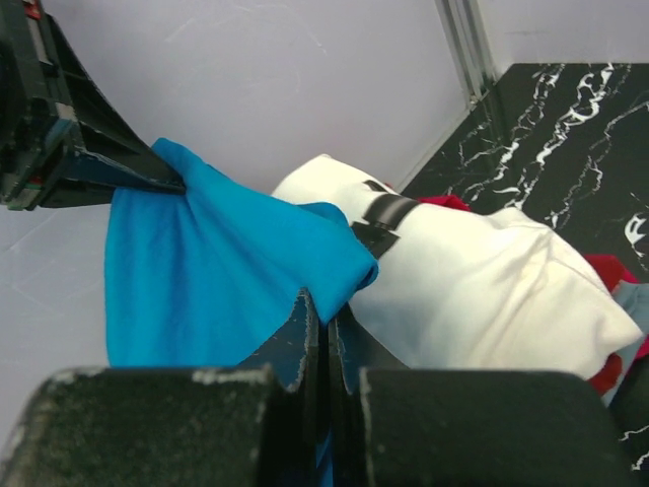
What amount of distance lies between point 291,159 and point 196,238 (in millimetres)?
206

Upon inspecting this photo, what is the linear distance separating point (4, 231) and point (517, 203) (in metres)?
0.42

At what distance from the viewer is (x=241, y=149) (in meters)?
0.38

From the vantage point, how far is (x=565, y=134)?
0.38 metres

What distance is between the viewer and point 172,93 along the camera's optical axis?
32.8 centimetres

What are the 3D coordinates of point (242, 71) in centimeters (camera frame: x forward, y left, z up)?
(35.4, 7.7, 15.8)

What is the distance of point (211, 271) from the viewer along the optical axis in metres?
0.21

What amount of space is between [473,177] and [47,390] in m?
0.42

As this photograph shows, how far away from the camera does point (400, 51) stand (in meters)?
0.45

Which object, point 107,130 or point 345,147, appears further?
point 345,147

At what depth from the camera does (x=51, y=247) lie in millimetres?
316

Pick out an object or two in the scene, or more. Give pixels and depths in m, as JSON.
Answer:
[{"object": "white shirt", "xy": [486, 294], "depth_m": 0.187}]

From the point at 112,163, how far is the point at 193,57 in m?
0.16

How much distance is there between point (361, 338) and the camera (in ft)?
0.32

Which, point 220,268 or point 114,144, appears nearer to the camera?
point 220,268

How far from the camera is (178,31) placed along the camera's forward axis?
0.31 m

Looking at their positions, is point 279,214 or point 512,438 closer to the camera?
point 512,438

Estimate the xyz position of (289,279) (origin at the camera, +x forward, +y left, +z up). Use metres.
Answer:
(0.153, 0.015, -0.012)
